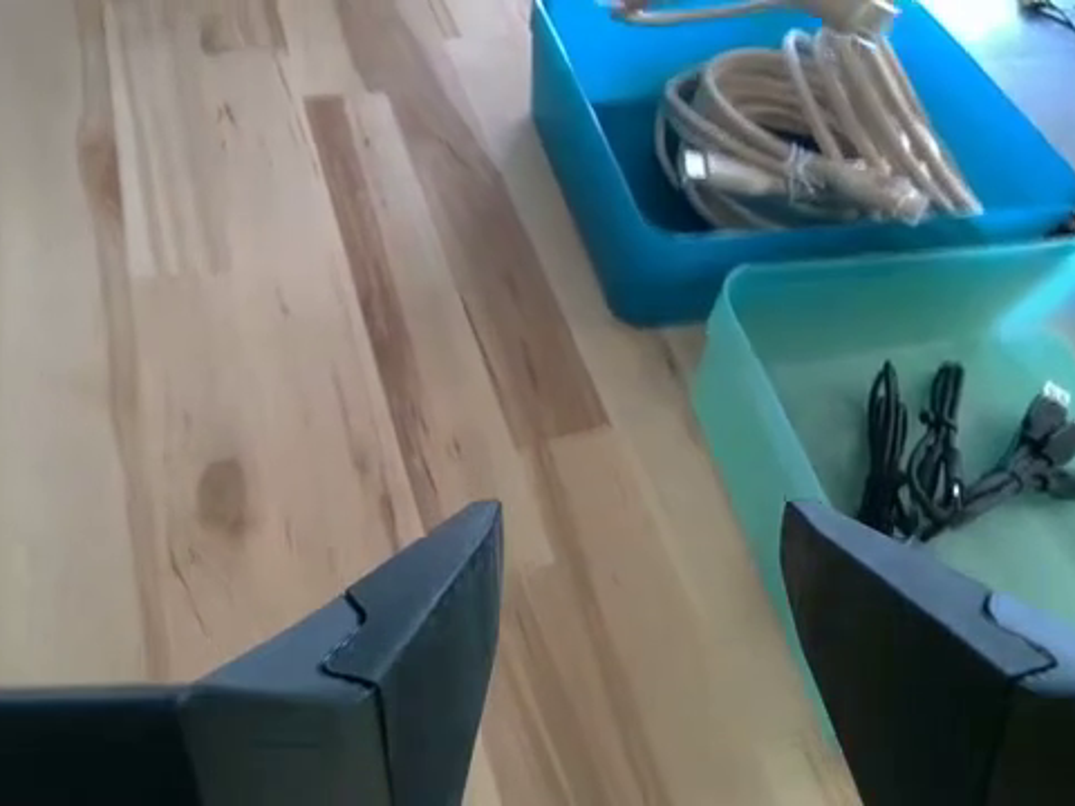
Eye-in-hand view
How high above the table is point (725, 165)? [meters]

0.050 meters

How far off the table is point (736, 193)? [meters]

0.041 meters

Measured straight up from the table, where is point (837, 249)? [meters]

0.061 meters

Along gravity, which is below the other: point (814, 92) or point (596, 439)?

Point (596, 439)

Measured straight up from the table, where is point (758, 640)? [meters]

0.000 meters

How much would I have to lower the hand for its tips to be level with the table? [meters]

0.162 meters

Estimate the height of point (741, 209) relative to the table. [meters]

0.030 meters

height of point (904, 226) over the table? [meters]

0.068 meters

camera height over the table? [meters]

0.260 meters

